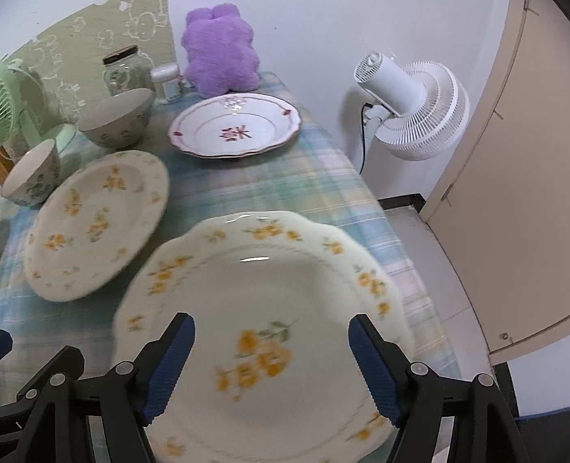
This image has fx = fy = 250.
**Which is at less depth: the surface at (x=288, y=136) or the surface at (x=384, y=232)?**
The surface at (x=384, y=232)

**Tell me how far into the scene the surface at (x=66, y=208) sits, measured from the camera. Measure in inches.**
9.1 in

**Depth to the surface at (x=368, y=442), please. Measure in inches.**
4.3 in

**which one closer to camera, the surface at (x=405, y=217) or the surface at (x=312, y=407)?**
The surface at (x=312, y=407)

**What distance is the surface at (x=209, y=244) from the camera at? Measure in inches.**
7.7 in

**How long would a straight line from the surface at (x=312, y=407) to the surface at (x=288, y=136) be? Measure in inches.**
10.8 in

